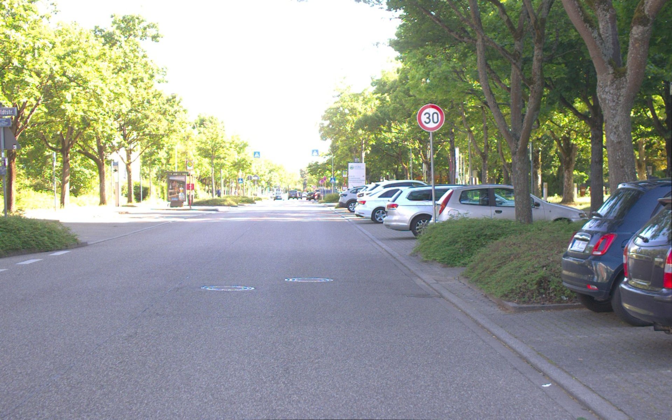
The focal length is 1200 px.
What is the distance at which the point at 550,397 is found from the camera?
8789 millimetres

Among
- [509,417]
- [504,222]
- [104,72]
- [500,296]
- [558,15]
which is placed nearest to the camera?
[509,417]

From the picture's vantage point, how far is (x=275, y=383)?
9295 millimetres

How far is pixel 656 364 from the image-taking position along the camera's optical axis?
9996 mm

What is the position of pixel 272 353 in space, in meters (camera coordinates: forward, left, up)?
(10.93, 0.56, -1.34)

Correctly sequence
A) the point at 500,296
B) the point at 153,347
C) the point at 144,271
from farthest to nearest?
the point at 144,271 → the point at 500,296 → the point at 153,347

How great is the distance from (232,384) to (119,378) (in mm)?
937

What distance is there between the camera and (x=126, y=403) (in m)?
8.37

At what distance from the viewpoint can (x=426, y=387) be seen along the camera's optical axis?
362 inches

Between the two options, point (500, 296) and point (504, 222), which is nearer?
point (500, 296)

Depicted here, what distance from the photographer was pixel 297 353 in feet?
35.9

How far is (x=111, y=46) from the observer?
50.8 metres

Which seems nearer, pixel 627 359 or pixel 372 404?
pixel 372 404

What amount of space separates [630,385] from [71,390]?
4.20 metres

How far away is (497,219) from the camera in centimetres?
2421

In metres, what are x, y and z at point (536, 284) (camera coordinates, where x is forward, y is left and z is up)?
(14.76, -2.49, -0.97)

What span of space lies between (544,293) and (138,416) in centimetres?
774

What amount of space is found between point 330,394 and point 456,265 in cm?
1287

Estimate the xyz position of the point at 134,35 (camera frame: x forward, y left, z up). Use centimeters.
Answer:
(6005, 998, 845)

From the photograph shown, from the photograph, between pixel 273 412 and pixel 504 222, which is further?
pixel 504 222

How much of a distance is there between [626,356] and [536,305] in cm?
389

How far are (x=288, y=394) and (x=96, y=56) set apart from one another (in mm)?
41638

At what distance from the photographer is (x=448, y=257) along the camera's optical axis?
72.5 ft
